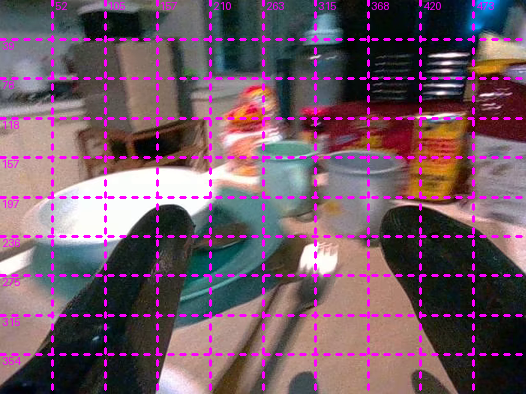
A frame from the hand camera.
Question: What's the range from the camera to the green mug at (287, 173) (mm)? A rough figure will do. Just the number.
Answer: 391

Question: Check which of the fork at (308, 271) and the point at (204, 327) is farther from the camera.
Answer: fork at (308, 271)

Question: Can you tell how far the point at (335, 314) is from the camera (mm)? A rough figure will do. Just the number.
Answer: 256

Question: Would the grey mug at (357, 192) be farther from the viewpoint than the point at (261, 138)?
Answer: no

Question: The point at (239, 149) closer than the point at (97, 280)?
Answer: no

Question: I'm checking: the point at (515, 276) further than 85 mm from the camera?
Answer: no

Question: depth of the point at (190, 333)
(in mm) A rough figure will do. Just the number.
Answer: 242

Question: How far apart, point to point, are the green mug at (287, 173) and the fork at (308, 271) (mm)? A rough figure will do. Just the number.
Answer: 135

